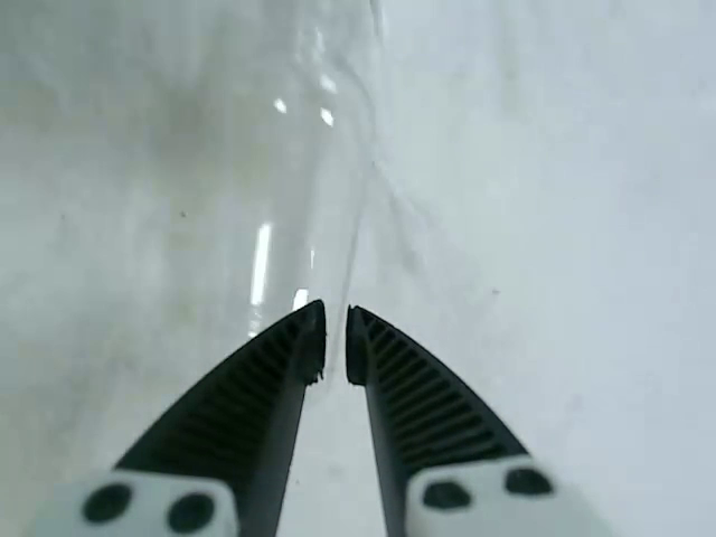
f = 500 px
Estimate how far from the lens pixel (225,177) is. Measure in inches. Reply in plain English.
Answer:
Roughly 6.2 in from the viewpoint.
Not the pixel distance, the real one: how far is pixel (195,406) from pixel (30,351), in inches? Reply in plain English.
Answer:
That's roughly 3.7 in.
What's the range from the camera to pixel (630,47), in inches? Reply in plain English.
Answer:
About 7.1 in.
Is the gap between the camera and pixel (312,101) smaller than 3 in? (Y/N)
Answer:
N
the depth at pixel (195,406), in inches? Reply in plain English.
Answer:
Roughly 3.8 in.
